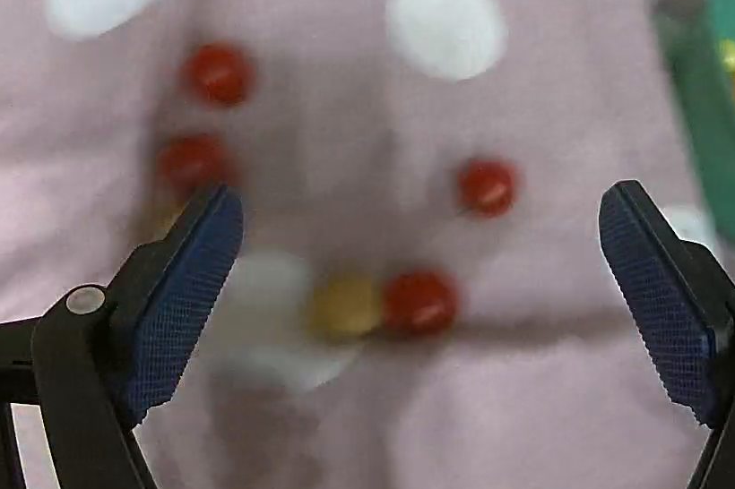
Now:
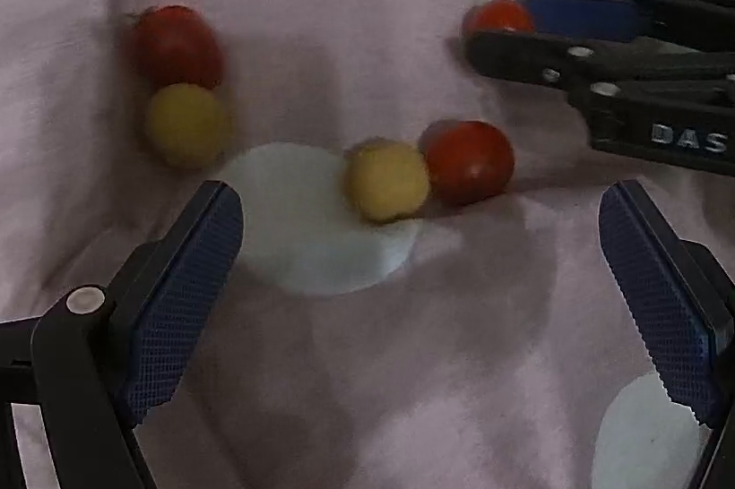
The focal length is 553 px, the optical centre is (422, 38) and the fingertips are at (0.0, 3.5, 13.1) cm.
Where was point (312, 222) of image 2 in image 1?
[275, 331]
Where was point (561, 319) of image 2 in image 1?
[470, 448]
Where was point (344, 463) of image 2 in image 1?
out of view
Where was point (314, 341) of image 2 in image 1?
[256, 427]
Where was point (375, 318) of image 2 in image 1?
[308, 422]
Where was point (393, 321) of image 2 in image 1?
[322, 427]
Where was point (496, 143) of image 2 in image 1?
[452, 290]
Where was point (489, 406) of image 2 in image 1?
out of view
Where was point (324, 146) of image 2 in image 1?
[303, 265]
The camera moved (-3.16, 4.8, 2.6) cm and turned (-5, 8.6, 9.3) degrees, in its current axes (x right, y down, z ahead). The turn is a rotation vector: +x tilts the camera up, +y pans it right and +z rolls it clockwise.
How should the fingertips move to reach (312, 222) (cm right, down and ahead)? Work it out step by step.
Match in image 1: (275, 331)
Lens distortion: too large to triangulate
Estimated depth: about 15.2 cm
Right of the camera: about -3.2 cm
Down from the camera: about 5.3 cm
From the fingertips = (right, down, depth) - fingertips = (-3.2, 5.3, 15.2) - (0.0, 3.5, 13.1) = (-3.2, 1.8, 2.1) cm
If I closed now, would that point be between the fingertips? no
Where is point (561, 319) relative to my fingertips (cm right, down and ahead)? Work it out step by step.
Match in image 1: (470, 448)
Lens distortion: large, but it has little effect on this depth
Corrected for the turn = (470, 448) rotated by (5, -8.6, -9.3) degrees = (444, 369)
Parallax in x = 444 - 561 = -117 px
Pixels from centre = 444 - 422 = 22 px
Depth = (focal length * move right - pixels from centre * move ahead) / parallax = (553 * (-3.16) - 22 * 2.6) / (-117) = (-1747.48 - 57.2) / (-117) = -1804.68 / (-117) = 15.4 cm
Right of the camera: about 4.4 cm
Down from the camera: about 8.8 cm
From the fingertips = (right, down, depth) - fingertips = (4.4, 8.8, 15.4) - (0.0, 3.5, 13.1) = (4.4, 5.3, 2.3) cm
If I closed now, would that point be between the fingertips? no
